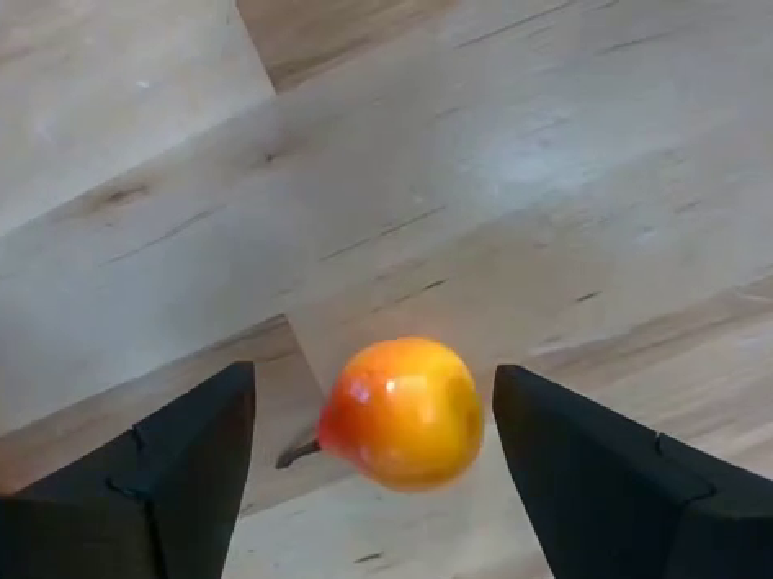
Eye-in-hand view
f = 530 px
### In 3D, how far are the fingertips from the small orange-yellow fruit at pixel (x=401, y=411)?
0.8 cm

